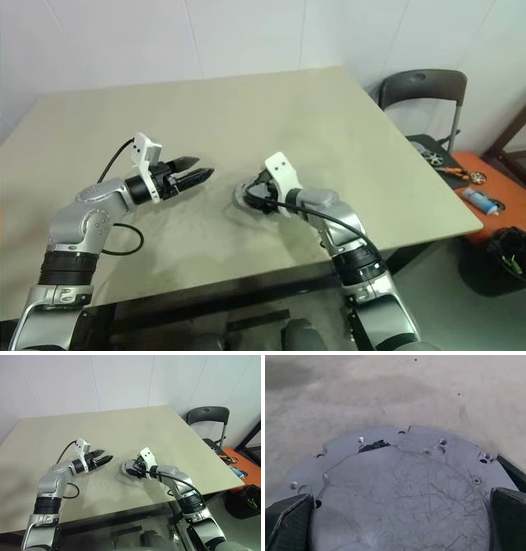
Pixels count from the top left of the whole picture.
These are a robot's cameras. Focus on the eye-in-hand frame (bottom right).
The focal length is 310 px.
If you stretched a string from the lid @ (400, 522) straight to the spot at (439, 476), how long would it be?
0.023 m
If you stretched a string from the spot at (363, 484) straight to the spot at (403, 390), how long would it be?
0.092 m
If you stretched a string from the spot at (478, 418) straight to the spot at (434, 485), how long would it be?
0.074 m
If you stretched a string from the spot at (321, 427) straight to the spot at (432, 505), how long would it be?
0.091 m
